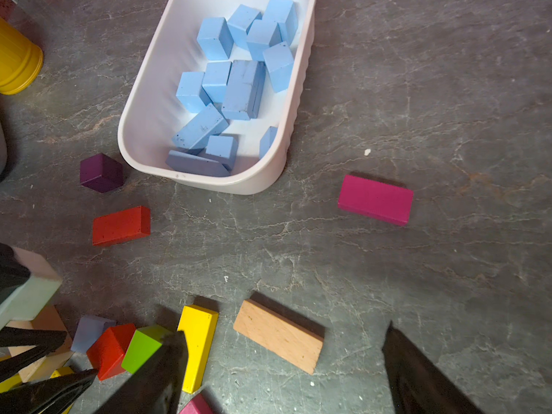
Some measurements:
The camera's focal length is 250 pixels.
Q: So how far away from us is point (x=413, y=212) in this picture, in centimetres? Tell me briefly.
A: The estimated depth of point (x=413, y=212) from the camera is 22.1 cm.
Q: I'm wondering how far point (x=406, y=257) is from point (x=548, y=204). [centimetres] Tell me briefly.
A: The distance from point (x=548, y=204) to point (x=406, y=257) is 12.1 cm.
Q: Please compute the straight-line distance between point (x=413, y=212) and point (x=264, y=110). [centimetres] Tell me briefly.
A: The distance of point (x=413, y=212) from point (x=264, y=110) is about 18.6 cm.
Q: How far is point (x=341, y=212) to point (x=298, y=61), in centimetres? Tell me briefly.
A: Going straight from point (x=341, y=212) to point (x=298, y=61) covers 13.1 cm.
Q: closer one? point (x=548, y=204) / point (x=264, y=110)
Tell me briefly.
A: Between point (x=264, y=110) and point (x=548, y=204), the nearer to the camera turns out to be point (x=548, y=204).
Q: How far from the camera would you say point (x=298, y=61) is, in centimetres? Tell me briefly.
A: Along the camera's viewing axis, point (x=298, y=61) is 21.2 cm out.
